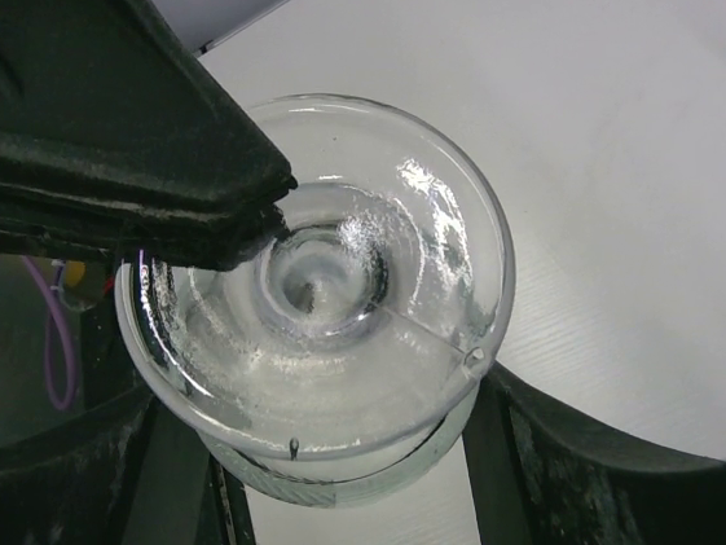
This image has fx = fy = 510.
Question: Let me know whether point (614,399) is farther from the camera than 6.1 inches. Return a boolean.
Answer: True

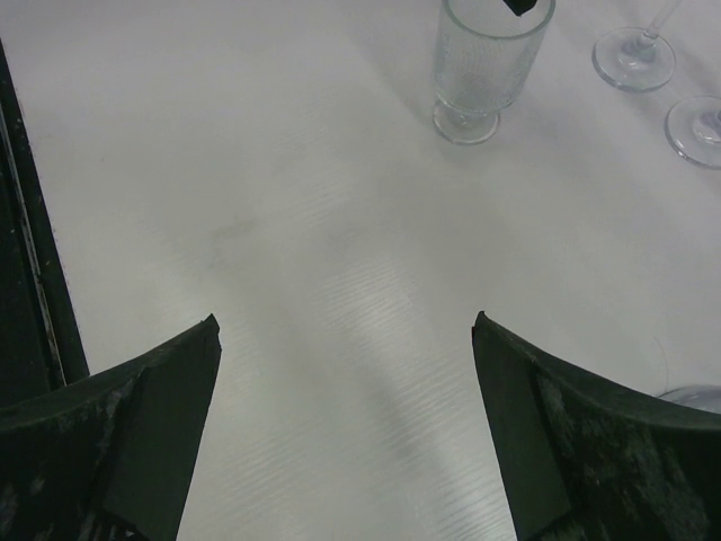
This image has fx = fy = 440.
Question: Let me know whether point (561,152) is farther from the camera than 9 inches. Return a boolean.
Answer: True

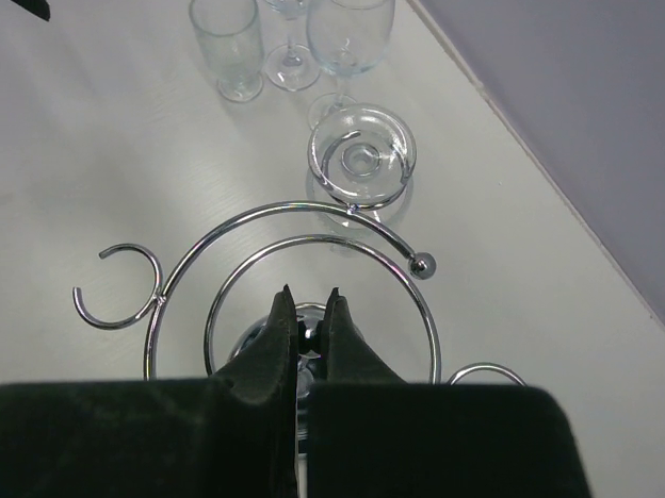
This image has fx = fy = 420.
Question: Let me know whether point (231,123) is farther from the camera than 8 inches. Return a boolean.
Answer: True

